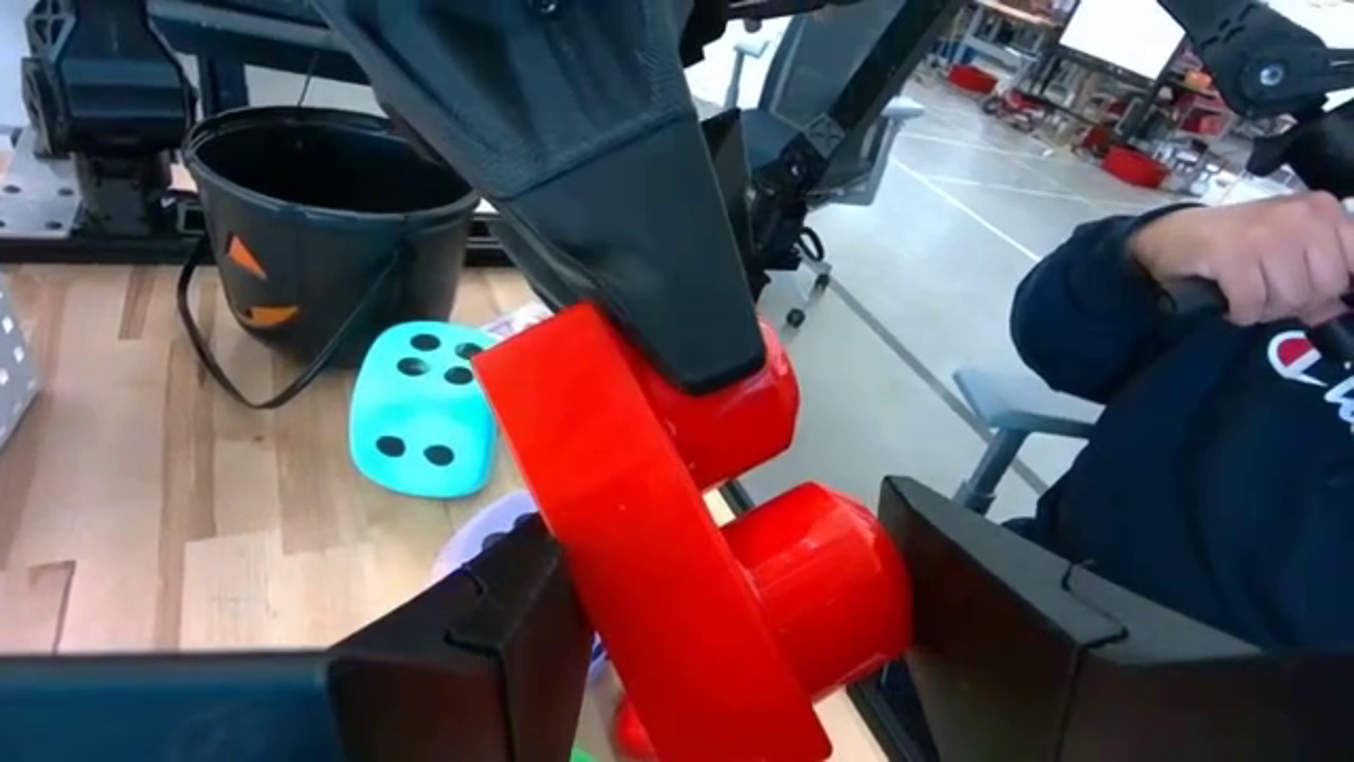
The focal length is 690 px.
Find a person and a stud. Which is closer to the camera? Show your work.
Person: pixel (1185, 403), depth ~ 53.7 cm
Stud: pixel (847, 593), depth ~ 8.4 cm
Comparison: 8.4 < 53.7
Closer: stud
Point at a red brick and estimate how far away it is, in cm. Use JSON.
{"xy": [637, 532], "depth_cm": 8.2}
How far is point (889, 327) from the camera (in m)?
2.660
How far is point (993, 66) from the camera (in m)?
5.298
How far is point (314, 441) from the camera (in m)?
0.430
